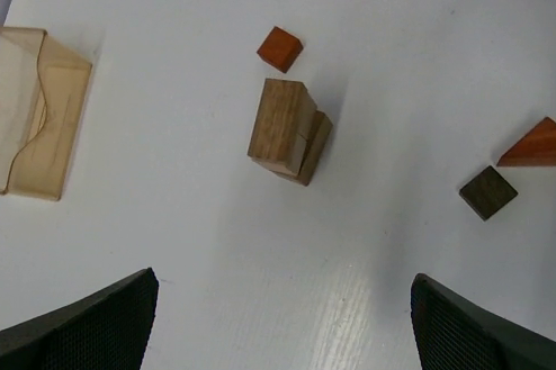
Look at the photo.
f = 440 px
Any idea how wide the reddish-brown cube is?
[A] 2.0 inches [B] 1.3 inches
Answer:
[B] 1.3 inches
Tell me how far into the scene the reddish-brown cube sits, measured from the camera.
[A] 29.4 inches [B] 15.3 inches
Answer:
[B] 15.3 inches
